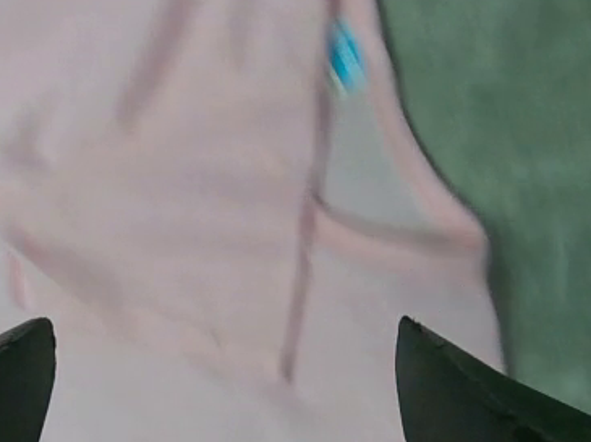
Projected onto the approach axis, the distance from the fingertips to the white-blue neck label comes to 5.9 in.
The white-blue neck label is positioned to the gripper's right.
